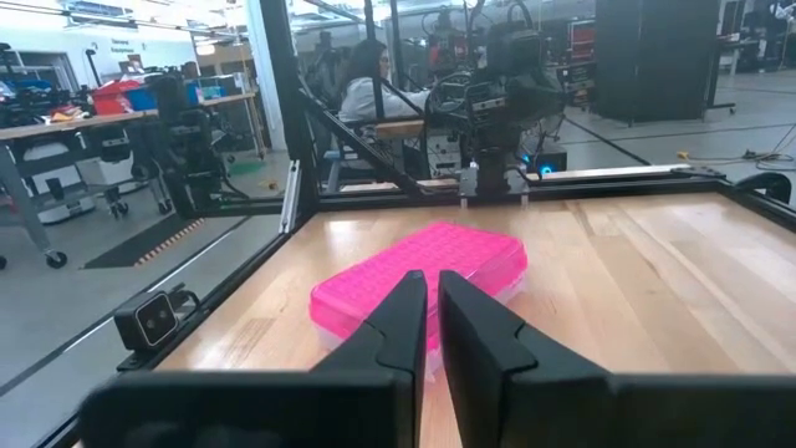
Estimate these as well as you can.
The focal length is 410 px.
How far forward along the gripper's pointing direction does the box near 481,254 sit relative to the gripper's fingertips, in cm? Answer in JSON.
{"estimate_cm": 27.5}
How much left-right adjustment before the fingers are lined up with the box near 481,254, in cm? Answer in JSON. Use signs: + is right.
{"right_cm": 7.4}
